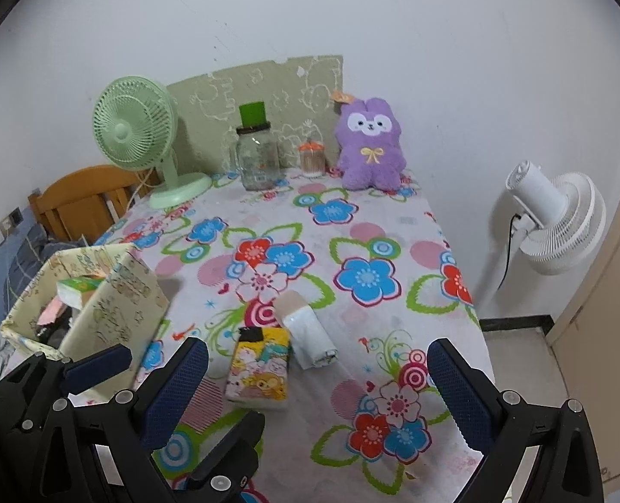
Check: point [461, 369] nearer than 20 centimetres to camera? True or false?
True
Check: the cartoon-print tissue pack at [260, 367] nearer than 37 centimetres to camera? True or false?
True
Check: the purple plush bunny at [371, 144] nearer than 100 centimetres to camera? True or false?
True
Check: the cream fabric storage box at [112, 301] nearer than 10 centimetres to camera? True or false?
False
Check: the cotton-swab pot at [311, 157] nearer than 30 centimetres to camera? True or false?
False
Check: point [166, 125] nearer than 59 centimetres to camera? True or false?
True
Tell me the distance from the viewpoint to point [134, 232]. Don't use digits.
Forty-eight centimetres
Depth of the green desk fan at [140, 133] from the viewer? Don't use digits.
Forty-one centimetres
